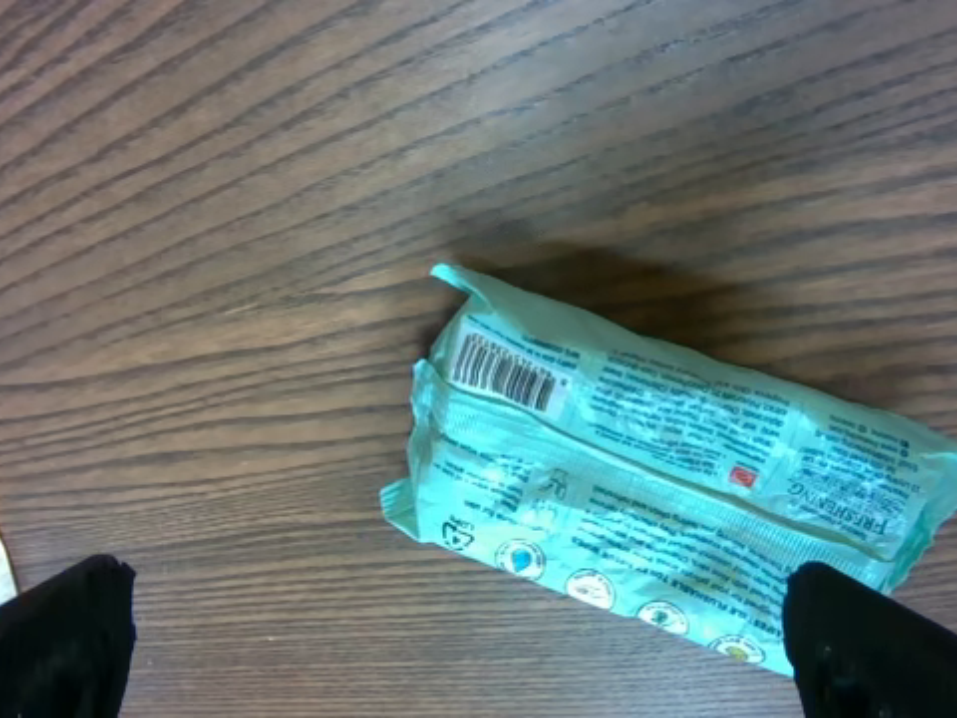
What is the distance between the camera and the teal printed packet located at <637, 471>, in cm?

14.6 cm

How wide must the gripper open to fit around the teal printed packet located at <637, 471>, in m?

0.065 m

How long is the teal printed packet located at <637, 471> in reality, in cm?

11.9 cm

